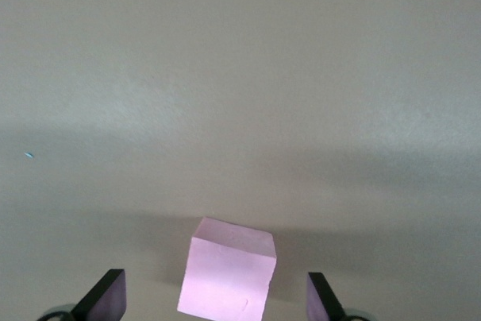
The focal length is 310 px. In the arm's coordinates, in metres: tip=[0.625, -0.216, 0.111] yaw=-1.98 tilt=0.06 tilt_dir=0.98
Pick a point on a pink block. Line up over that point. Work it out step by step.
Pink block: at (230, 266)
Going straight down, the gripper lands at: (227, 249)
Offset right in the picture ≈ 0.002 m
Offset up in the picture ≈ -0.013 m
Picture right, in the arm's axes = (cos(yaw), sin(yaw)) = (cos(-1.98), sin(-1.98)) = (-0.398, -0.917)
Picture up, in the arm's axes = (-sin(yaw), cos(yaw)) = (0.917, -0.398)
Move = offset right × picture right + offset up × picture up = 0.002 × (-0.398, -0.917) + (-0.013) × (0.917, -0.398) = (-0.013, 0.003) m
Goal = tip + move = (0.625, -0.216) + (-0.013, 0.003) = (0.612, -0.213) m
Length of the move = √((-0.013)² + 0.003²) = 0.013 m
Lined up already (within 0.02 m)? 0.013 < 0.02, so yes
